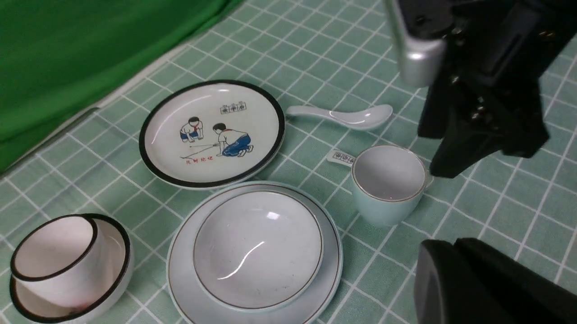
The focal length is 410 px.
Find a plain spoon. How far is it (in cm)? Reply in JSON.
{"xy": [365, 119], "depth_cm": 53.6}
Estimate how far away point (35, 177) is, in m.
0.524
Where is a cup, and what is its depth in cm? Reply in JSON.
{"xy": [391, 177], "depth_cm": 44.2}
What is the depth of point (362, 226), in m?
0.457
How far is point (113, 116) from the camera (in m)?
0.588
